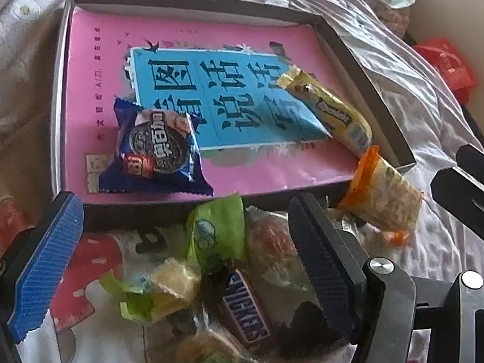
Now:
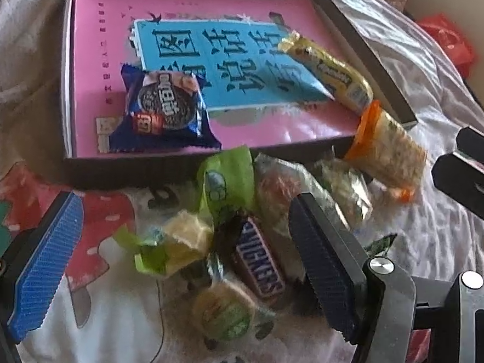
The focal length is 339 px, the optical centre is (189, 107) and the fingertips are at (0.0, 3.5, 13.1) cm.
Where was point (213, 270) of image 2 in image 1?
[198, 320]
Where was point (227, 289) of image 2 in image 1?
[211, 338]
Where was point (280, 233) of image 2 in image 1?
[269, 281]
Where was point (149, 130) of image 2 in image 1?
[139, 172]
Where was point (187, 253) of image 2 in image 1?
[173, 302]
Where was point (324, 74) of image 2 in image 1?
[323, 112]
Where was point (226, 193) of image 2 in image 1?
[215, 242]
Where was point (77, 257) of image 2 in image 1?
[63, 296]
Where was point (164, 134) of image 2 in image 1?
[154, 177]
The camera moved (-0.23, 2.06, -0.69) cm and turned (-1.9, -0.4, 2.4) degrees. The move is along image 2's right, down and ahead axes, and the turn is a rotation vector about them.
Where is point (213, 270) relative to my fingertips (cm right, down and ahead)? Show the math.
Same point in image 1: (198, 320)
Lens distortion: too large to triangulate
Estimated depth ≈ 16.6 cm
Right of the camera ≈ 1.3 cm
Down from the camera ≈ 8.7 cm
Offset = (right, down, depth) - fingertips = (1.3, 8.7, 16.6) - (0.0, 3.5, 13.1) = (1.3, 5.2, 3.5) cm
Would closing now pinch that exact spot? no
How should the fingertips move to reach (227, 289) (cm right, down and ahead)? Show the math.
Same point in image 1: (211, 338)
Lens distortion: too large to triangulate
Estimated depth ≈ 15.9 cm
Right of the camera ≈ 2.0 cm
Down from the camera ≈ 9.5 cm
Offset = (right, down, depth) - fingertips = (2.0, 9.5, 15.9) - (0.0, 3.5, 13.1) = (2.0, 6.0, 2.8) cm
Would closing now pinch that exact spot? no
